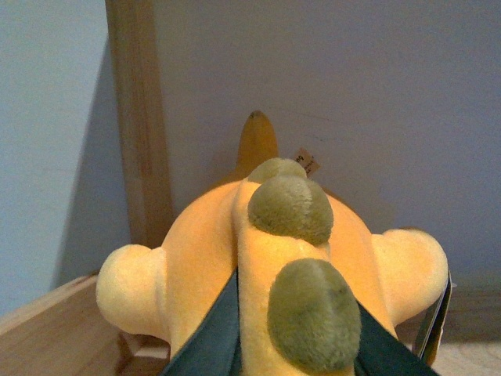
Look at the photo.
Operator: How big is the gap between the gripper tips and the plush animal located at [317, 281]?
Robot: 1.3 in.
